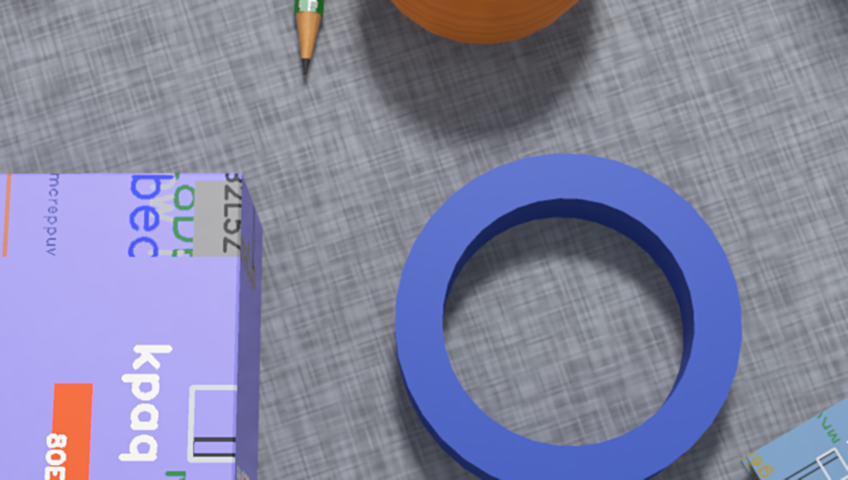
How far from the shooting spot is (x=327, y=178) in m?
0.567

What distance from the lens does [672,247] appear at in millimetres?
537

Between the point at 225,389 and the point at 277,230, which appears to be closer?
the point at 225,389

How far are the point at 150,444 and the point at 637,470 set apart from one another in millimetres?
144

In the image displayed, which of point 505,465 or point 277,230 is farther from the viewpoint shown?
point 277,230

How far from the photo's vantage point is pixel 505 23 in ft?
1.751

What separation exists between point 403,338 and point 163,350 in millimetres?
79

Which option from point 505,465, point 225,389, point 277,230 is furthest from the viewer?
point 277,230

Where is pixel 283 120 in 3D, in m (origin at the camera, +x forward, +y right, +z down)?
(0.572, -0.045, -0.039)

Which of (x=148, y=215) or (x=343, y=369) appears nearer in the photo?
(x=148, y=215)

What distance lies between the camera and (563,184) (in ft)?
1.777

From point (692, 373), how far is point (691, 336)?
1.4cm

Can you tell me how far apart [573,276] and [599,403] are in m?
0.041

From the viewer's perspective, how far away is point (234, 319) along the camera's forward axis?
1.604 ft

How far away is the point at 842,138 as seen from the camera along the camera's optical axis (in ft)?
1.870

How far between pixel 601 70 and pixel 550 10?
0.047 metres

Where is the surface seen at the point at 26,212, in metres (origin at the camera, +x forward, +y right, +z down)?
(0.496, -0.112, -0.008)

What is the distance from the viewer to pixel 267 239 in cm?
56.2

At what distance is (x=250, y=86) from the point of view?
0.574 m

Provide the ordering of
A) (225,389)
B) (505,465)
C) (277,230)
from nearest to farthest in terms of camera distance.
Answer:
(225,389) < (505,465) < (277,230)

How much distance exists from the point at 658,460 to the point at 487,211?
0.091 metres

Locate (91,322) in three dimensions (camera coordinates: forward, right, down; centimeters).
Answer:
(48.9, -9.2, 2.3)

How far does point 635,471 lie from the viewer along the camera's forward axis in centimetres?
52.1
